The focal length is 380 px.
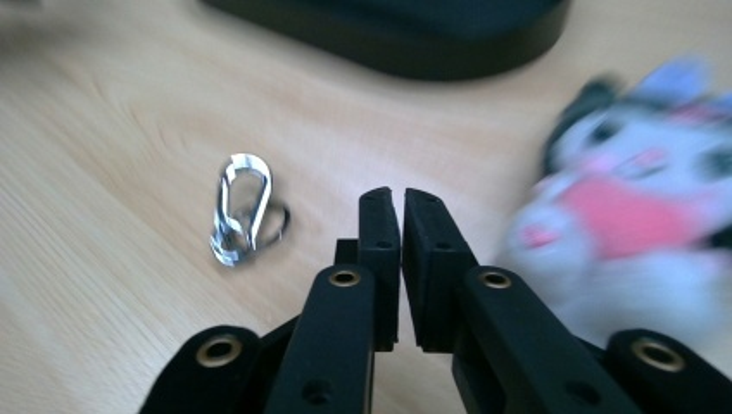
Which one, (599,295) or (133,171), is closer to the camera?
(599,295)

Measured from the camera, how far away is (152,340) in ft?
0.467

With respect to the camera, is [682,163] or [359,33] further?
[359,33]

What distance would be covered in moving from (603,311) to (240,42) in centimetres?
25.1

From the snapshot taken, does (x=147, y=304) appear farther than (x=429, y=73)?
No

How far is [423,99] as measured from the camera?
20.0 centimetres

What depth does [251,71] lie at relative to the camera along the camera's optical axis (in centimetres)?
23.0

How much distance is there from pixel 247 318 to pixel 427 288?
9.1cm

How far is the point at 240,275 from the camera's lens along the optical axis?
0.154 meters

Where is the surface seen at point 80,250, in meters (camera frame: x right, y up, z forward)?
(-0.130, -0.020, 0.169)

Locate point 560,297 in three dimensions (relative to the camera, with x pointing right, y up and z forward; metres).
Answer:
(0.047, -0.022, 0.090)

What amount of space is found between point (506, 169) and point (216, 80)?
0.579 ft

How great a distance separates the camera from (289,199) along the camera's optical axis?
0.566 feet

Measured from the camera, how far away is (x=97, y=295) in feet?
0.510

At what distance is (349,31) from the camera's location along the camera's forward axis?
0.658 ft

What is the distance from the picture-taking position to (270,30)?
243mm

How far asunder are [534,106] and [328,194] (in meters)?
0.113

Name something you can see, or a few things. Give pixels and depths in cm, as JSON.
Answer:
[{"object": "silver carabiner", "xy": [240, 209], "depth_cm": 17.2}, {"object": "plush toy", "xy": [644, 233], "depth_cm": 10.2}]
